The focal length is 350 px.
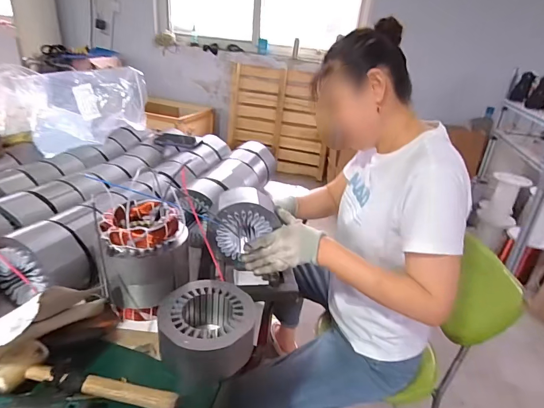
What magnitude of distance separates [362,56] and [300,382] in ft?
2.523

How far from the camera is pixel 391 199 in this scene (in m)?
0.709

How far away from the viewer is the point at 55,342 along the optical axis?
56.6cm

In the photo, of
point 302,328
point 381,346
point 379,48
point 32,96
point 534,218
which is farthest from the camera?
point 534,218

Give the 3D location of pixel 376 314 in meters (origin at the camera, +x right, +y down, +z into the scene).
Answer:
(0.252, 0.269, 0.837)

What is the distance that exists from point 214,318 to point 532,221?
7.862 ft

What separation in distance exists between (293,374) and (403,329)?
0.299 m

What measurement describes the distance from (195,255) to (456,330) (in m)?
0.774

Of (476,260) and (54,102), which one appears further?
(54,102)

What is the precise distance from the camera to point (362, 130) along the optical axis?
0.765m

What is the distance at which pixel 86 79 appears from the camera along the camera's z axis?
3.405ft

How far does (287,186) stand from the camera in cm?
122.3

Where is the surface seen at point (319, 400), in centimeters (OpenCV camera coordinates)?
(11.5, 47.8, 84.0)

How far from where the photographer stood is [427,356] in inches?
40.30

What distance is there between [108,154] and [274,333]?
3.344 feet

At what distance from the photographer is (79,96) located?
1034mm

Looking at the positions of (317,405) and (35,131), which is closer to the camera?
(317,405)

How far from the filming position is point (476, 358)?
1.695m

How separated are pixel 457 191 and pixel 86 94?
1.027m

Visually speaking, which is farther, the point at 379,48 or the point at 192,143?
the point at 192,143

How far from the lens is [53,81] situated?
3.774 feet

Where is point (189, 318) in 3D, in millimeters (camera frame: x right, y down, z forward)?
(-141, 196, 588)

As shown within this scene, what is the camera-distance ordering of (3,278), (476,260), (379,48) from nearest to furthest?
(3,278) < (379,48) < (476,260)
